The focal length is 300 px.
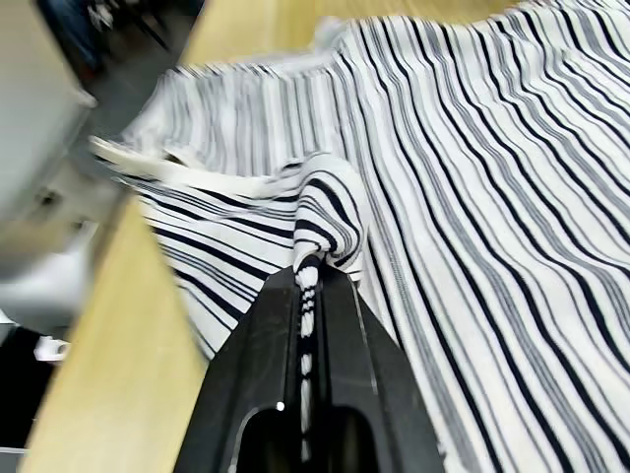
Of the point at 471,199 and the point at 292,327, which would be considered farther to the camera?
the point at 471,199

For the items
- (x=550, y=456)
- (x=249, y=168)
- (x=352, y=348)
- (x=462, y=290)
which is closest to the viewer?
(x=352, y=348)

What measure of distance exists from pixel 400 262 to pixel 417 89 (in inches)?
5.30

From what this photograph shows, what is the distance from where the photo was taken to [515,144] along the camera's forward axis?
0.527 ft

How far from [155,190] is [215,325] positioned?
0.368 ft

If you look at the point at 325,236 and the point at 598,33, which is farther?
the point at 598,33

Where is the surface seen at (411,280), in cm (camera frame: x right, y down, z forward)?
(4.2, 1.1, 12.7)

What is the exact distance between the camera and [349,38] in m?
0.23

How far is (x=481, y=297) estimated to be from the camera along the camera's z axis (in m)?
0.12

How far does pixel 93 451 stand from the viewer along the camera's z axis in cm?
12.0

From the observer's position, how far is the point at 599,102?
166mm

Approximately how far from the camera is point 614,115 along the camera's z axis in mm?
159

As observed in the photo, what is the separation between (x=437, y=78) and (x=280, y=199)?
0.463 feet

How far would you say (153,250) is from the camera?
17.3cm

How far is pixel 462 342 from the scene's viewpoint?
112mm

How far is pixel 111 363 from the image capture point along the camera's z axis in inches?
5.51

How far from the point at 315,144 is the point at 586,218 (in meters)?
0.14

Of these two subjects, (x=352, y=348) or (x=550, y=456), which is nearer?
(x=352, y=348)

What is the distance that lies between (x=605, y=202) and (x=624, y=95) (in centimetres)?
8.9

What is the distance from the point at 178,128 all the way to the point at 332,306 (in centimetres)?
22.3

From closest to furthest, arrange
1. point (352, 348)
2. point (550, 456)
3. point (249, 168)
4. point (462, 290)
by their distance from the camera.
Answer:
1. point (352, 348)
2. point (550, 456)
3. point (462, 290)
4. point (249, 168)

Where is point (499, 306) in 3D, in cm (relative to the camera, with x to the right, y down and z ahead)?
(7.2, 2.1, 11.6)

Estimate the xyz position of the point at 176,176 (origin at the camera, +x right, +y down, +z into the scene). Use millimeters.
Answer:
(-88, -49, 190)
